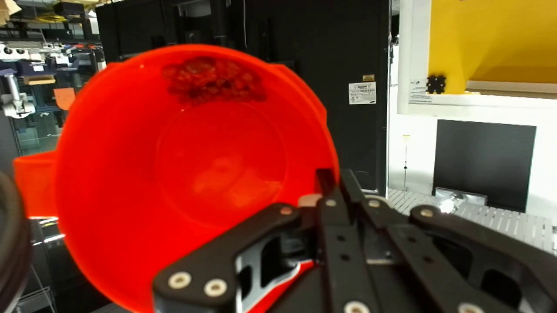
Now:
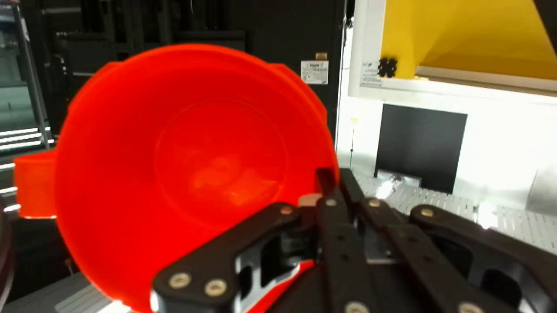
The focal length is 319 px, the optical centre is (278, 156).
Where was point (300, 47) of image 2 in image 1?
[347, 71]
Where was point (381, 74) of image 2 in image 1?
[430, 90]
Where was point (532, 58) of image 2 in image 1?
out of view
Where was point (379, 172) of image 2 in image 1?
[438, 190]
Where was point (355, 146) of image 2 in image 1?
[409, 163]
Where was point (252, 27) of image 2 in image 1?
[301, 56]
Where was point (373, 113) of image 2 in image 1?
[427, 129]
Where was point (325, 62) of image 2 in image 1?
[372, 83]
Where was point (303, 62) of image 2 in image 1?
[350, 85]
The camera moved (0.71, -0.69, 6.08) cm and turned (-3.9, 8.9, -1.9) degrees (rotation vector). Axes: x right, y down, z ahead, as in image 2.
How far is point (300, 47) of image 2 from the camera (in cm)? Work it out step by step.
Match in image 1: (347, 71)
Lens distortion: small
With the camera's turn undone = (347, 71) rotated by (3.9, -8.9, 1.9) degrees = (300, 51)
Parallax in y = 51 - 47 = 4 px, too small to triangulate
Depth: about 107.4 cm
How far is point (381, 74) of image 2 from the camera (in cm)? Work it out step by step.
Match in image 1: (430, 90)
Lens distortion: small
With the camera's turn undone = (430, 90) rotated by (3.9, -8.9, 1.9) degrees = (377, 76)
Parallax in x = 377 - 381 = -4 px, too small to triangulate
Depth: about 99.3 cm
